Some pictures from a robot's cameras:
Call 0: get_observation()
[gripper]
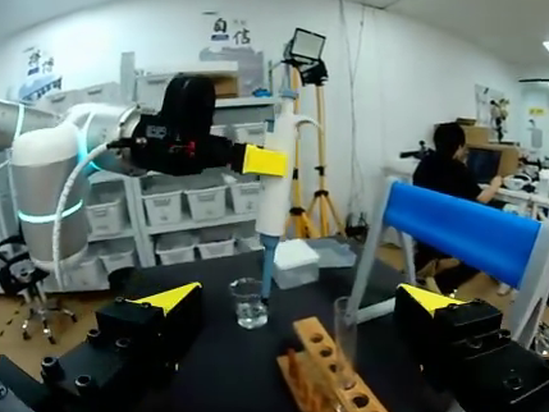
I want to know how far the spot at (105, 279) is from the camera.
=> Looking through the camera, the spot at (105, 279) is about 5.9 ft away.
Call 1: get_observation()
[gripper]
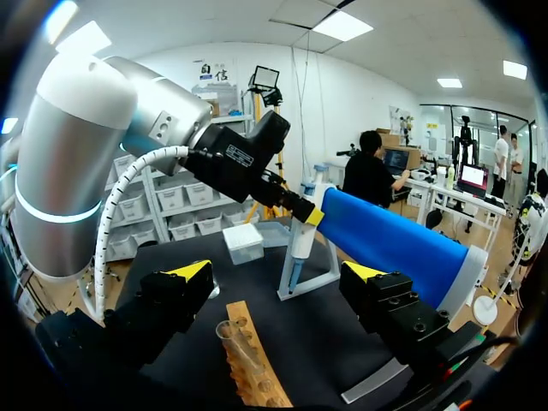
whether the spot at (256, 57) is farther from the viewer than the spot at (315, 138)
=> No
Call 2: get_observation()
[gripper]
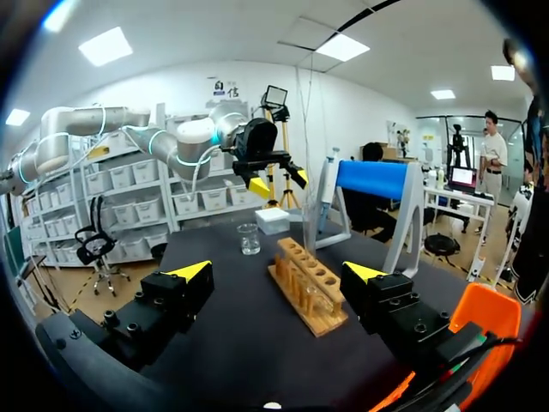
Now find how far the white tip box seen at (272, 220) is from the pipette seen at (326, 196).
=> The pipette seen at (326, 196) and the white tip box seen at (272, 220) are 0.9 ft apart.
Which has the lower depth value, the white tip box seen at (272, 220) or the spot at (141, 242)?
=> Of the white tip box seen at (272, 220) and the spot at (141, 242), the camera is closer to the white tip box seen at (272, 220).
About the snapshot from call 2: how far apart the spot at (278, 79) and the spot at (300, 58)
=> The segment joining the spot at (278, 79) and the spot at (300, 58) has a length of 1.7 ft.
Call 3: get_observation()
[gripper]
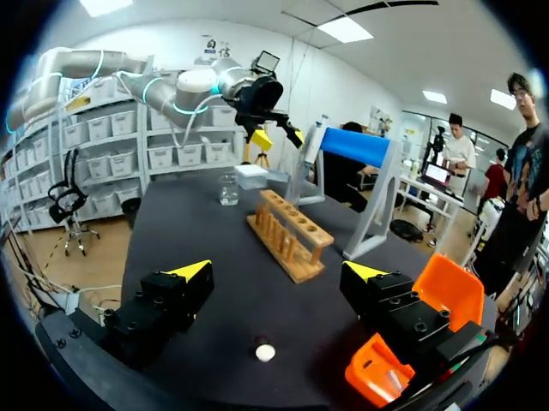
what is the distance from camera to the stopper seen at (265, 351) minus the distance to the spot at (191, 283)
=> The camera's distance to the stopper seen at (265, 351) is greater than its distance to the spot at (191, 283) by 0.3 ft.
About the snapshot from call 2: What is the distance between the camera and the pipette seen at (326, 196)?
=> In camera coordinates, the pipette seen at (326, 196) has a depth of 1.5 ft.
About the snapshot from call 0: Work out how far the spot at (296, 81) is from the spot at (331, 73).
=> The Euclidean distance from the spot at (296, 81) to the spot at (331, 73) measures 2.9 ft.
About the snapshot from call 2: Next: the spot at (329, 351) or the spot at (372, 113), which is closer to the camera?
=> Of the spot at (329, 351) and the spot at (372, 113), the camera is closer to the spot at (329, 351).
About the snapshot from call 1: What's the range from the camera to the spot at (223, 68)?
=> The distance from the camera to the spot at (223, 68) is 6.0 ft.
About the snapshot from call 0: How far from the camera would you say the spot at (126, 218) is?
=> The spot at (126, 218) lies at roughly 6.0 ft from the camera.
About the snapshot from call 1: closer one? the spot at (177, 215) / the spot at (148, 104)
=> Of the spot at (177, 215) and the spot at (148, 104), the camera is closer to the spot at (148, 104).
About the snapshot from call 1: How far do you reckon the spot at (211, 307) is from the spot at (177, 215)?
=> The estimated distance from the spot at (177, 215) to the spot at (211, 307) is 6.0 ft.
